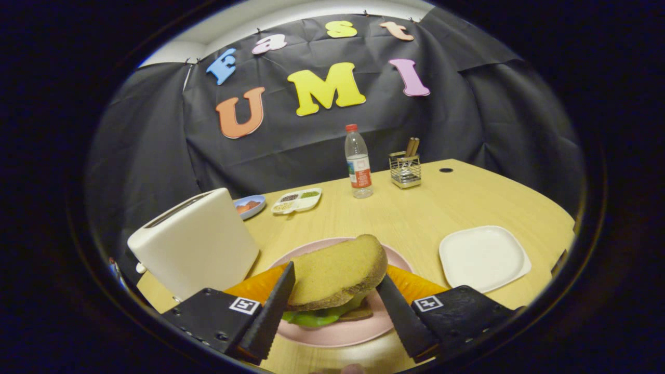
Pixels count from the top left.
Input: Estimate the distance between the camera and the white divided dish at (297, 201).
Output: From the viewpoint of this photo, the white divided dish at (297, 201) is 21.2 in away.
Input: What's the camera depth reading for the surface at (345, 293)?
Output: Seen from the camera, the surface at (345, 293) lies at a depth of 3.8 in.
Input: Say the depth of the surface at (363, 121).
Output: The range from the camera to the surface at (363, 121) is 30.3 in.
